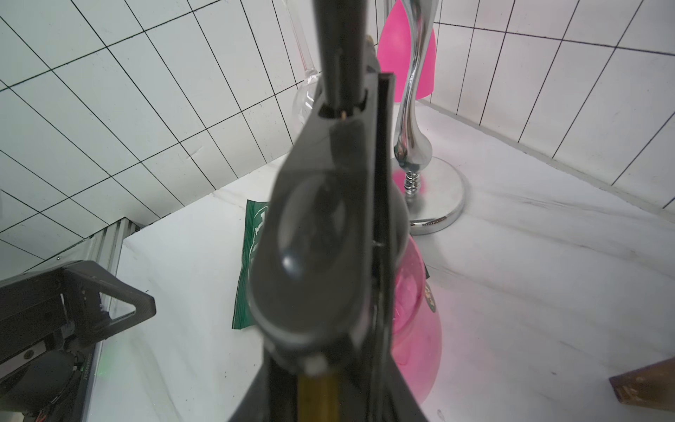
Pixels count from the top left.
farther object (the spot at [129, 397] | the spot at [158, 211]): The spot at [158, 211]
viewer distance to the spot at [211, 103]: 48.0 centimetres
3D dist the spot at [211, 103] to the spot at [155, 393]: 45.6 centimetres
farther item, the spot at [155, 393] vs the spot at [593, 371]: The spot at [155, 393]
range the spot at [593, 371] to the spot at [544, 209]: 17.9 centimetres
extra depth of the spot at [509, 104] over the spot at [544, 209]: 10.1 centimetres
